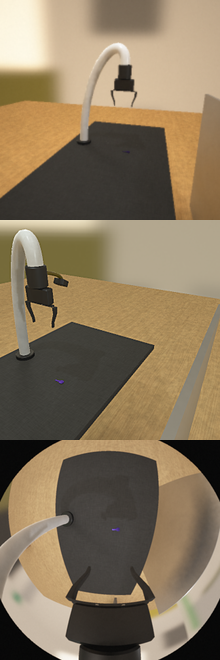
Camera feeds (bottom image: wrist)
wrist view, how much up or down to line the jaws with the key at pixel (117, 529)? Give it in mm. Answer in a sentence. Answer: According to the wrist camera, the key at pixel (117, 529) sits relative to the claw's center line at 20 mm up.
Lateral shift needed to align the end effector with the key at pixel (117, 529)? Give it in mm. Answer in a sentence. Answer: Taken left-right from the claw, the key at pixel (117, 529) is located 35 mm to the right.
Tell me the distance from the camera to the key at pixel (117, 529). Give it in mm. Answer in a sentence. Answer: The distance from the camera to the key at pixel (117, 529) is 388 mm.
